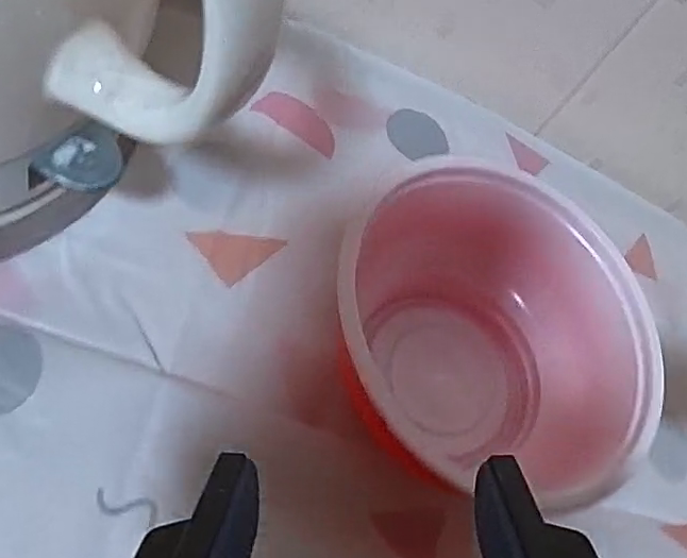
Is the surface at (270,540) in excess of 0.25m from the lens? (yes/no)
no
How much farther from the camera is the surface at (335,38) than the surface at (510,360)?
Just about 0.051m.
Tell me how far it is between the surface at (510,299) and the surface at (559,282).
I get 0.021m.
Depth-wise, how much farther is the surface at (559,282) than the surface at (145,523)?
Around 0.060m, I think.
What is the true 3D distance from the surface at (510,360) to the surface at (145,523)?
About 0.145m, straight-line.
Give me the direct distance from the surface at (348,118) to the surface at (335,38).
I'd say 0.050m.
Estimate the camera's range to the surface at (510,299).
Roughly 0.243m from the viewpoint.
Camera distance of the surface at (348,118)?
0.272m or so.
